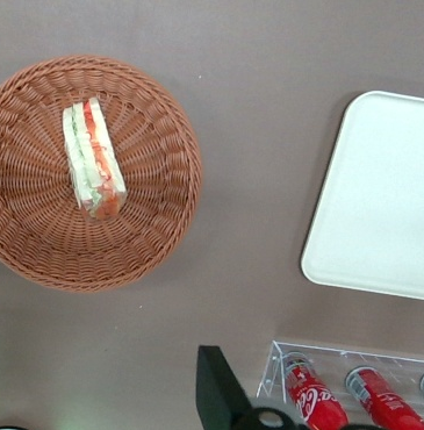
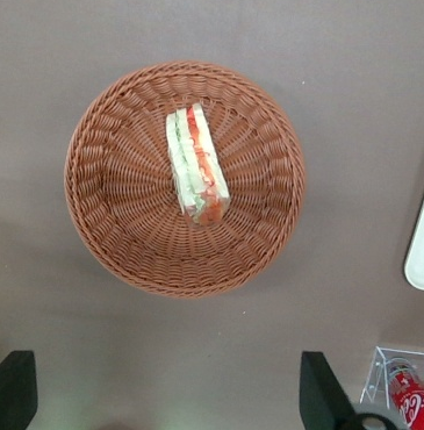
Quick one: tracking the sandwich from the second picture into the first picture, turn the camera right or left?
Left.
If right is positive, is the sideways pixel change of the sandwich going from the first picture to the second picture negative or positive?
Positive.
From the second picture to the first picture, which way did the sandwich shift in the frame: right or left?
Left.
